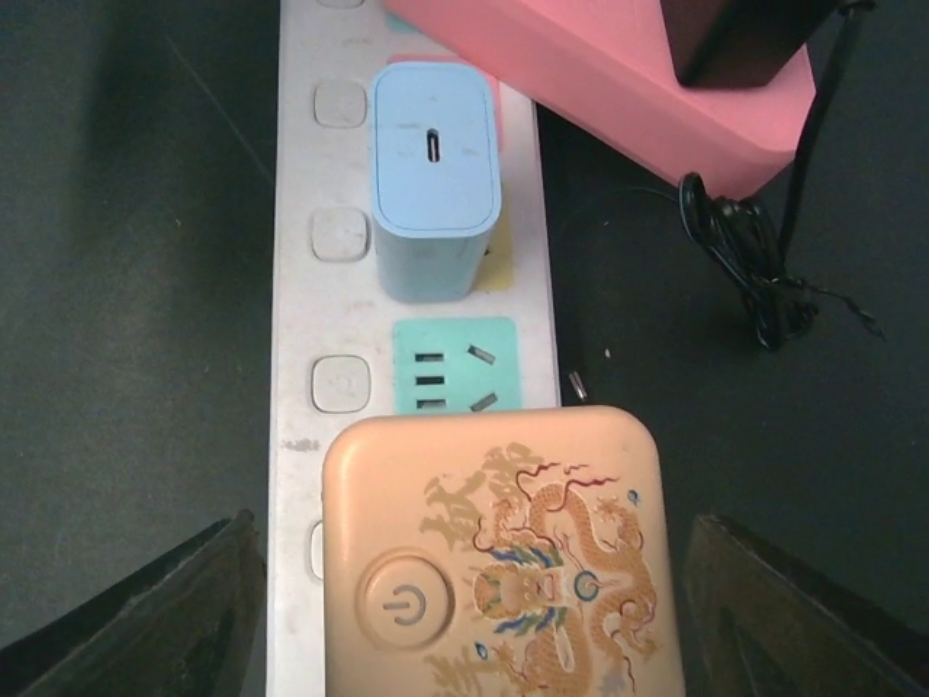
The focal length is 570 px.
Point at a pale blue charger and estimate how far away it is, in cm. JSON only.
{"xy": [437, 192], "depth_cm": 11.8}
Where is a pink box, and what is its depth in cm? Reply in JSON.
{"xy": [591, 58], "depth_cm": 14.3}
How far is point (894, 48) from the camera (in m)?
0.226
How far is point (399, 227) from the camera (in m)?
0.115
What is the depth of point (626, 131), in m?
0.153
